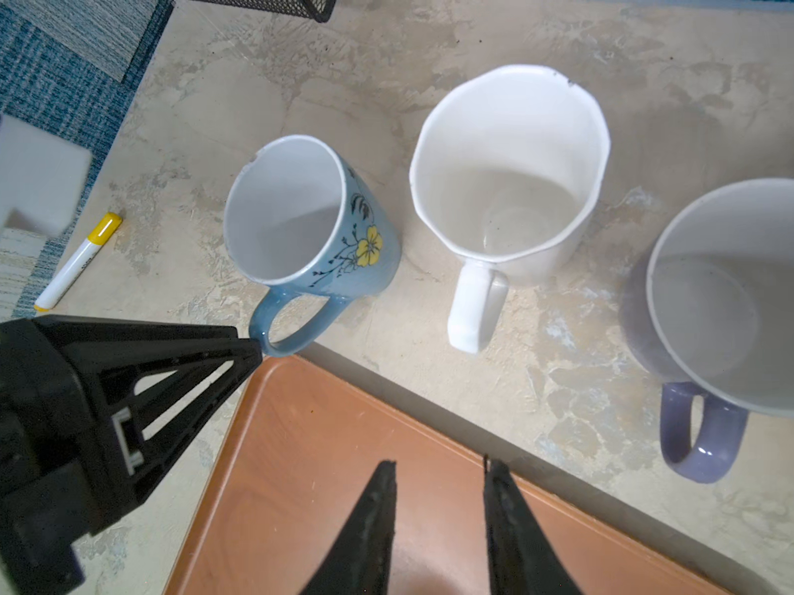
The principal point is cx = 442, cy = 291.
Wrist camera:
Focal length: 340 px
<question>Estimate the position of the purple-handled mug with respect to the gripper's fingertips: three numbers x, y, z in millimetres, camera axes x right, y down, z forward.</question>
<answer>(186, -40, 92)</answer>
